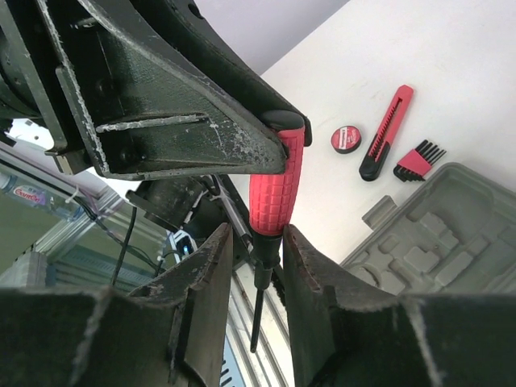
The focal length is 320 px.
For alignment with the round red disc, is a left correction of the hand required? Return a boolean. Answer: false
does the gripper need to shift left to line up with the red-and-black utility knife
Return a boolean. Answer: false
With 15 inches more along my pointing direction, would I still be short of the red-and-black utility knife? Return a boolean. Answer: false
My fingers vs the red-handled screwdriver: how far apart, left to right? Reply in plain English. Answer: Estimate: 0.4 inches to the right.
